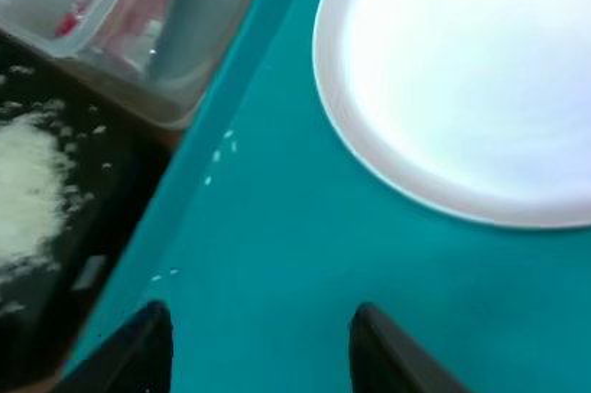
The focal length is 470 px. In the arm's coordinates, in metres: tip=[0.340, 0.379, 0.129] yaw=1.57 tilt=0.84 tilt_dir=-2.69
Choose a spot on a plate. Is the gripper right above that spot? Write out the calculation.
Plate: pixel (520, 22)
Where the gripper would land: (391, 315)
Gap right in the image ≈ 0.069 m
Gap up in the image ≈ 0.130 m
Image right, in the arm's axes = (cos(yaw), sin(yaw)) = (cos(1.57), sin(1.57)) = (0.001, 1.000)
Image up, in the arm's axes = (-sin(yaw), cos(yaw)) = (-1.000, 0.001)
Move = gap right × image right + gap up × image up = 0.069 × (0.001, 1.000) + 0.130 × (-1.000, 0.001) = (-0.130, 0.069) m
Target = tip + move = (0.340, 0.379) + (-0.130, 0.069) = (0.210, 0.448) m
Distance to move = √((-0.130)² + 0.069²) = 0.147 m
Lined up (within 0.02 m)? 0.147 ≥ 0.02, so no
